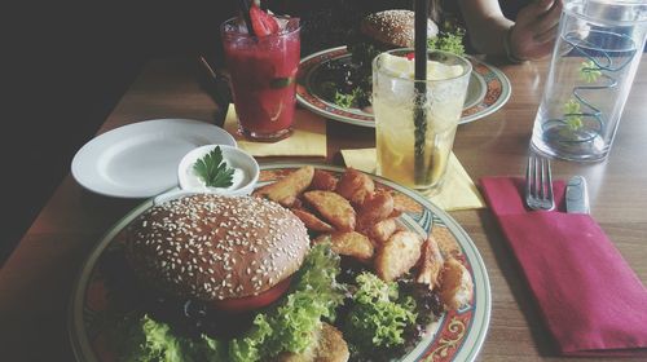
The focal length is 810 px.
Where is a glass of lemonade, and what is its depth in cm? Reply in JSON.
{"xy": [413, 113], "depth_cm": 69.4}
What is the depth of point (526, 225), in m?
0.66
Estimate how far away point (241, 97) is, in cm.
80.2
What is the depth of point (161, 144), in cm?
78.4
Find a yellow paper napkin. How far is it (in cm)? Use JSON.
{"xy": [450, 188], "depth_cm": 71.2}
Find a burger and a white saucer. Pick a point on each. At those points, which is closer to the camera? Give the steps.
Burger: at (218, 250), depth ≈ 56.2 cm
White saucer: at (141, 155), depth ≈ 76.2 cm
Compare the depths: 56.2 < 76.2
Closer: burger
